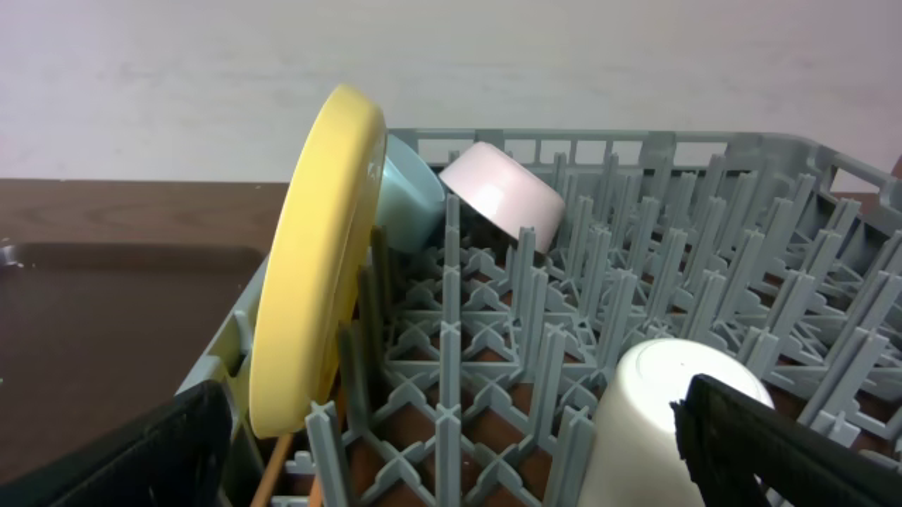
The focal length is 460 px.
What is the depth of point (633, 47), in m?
0.522
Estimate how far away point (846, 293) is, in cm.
37.9
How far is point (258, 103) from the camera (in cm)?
56.0
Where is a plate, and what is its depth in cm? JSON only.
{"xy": [317, 254], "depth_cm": 16.9}
